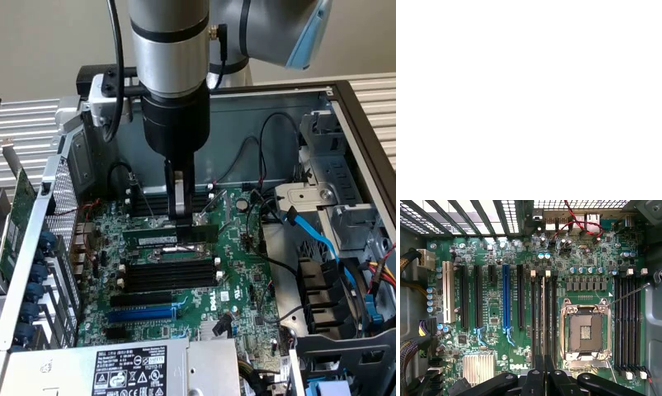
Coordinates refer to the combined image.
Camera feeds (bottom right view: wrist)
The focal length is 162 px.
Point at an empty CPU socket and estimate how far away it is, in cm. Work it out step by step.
Pixel: (586, 332)
Opposite edges: (585, 313), (585, 352)
Size in pixels = 352 - 313 = 39 px
Actual size ≈ 5.8 cm
Depth = focal length · actual size / size in pixels = 162 · 5.8 / 39 = 24.1 cm
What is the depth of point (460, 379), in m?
0.192
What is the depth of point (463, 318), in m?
0.230
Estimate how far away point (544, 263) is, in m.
0.237
